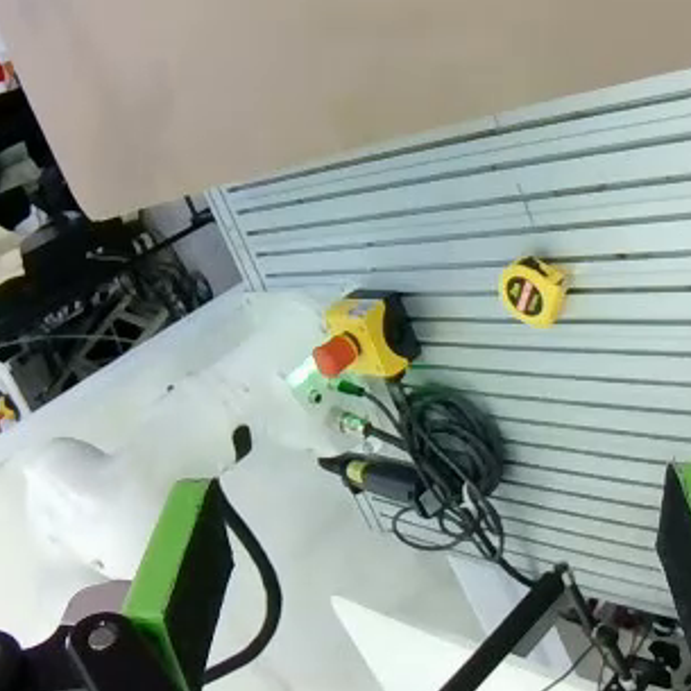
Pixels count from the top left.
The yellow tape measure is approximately 6.0cm in width.
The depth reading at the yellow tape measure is 70.1cm.
